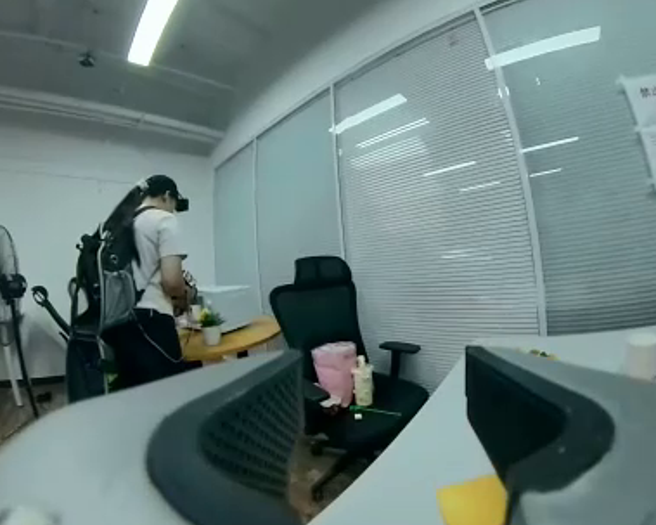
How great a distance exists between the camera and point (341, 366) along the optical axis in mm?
1169

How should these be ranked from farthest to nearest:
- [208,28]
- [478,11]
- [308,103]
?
[208,28] > [308,103] > [478,11]

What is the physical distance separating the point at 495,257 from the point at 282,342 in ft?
5.970

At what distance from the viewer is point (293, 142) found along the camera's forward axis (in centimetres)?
196.1

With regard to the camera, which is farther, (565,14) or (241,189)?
(241,189)

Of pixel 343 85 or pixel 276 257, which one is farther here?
pixel 276 257

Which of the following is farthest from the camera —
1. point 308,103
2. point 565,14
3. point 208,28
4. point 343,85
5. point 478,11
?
point 208,28

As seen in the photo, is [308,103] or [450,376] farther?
[308,103]

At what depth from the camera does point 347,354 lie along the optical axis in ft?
3.942

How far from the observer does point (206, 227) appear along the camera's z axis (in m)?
3.105

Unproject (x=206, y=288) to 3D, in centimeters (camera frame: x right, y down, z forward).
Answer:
(-70.6, 16.1, 152.1)

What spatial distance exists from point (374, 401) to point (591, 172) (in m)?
1.369

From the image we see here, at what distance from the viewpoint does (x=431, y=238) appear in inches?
47.31

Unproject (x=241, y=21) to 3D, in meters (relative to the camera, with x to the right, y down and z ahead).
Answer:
(-1.021, -2.375, 2.006)

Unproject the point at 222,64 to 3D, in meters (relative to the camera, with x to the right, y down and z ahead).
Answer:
(-1.389, -2.291, 2.593)

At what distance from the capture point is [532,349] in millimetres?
653

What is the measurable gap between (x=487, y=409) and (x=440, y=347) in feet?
4.283

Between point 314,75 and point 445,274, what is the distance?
177.6 centimetres

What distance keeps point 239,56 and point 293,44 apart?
96.5 cm

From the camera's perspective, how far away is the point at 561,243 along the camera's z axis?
77.9cm

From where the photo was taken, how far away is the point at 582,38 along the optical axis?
0.523 m

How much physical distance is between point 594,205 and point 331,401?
1.345 m

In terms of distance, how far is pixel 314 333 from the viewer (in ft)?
4.397
